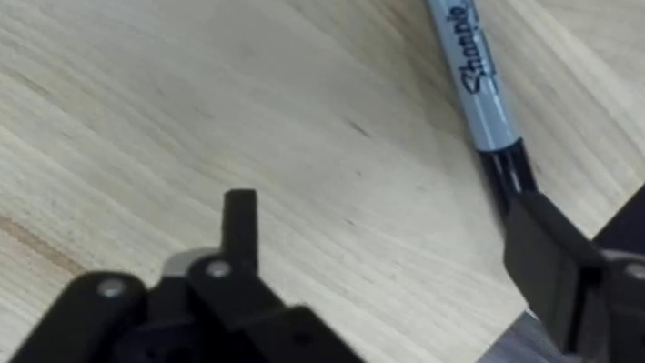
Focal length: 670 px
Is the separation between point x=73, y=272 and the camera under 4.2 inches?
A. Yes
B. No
B.
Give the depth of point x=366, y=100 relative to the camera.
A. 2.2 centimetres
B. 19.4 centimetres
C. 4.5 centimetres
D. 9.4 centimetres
B.
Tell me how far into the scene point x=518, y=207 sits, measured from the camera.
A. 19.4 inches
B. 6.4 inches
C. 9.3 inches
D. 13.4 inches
B.
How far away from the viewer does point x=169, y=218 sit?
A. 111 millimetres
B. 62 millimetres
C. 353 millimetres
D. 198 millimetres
D.
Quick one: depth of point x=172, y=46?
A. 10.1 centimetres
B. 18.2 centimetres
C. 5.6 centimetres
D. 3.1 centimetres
B.
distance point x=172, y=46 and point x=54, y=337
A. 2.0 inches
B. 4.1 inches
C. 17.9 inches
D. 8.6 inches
B.
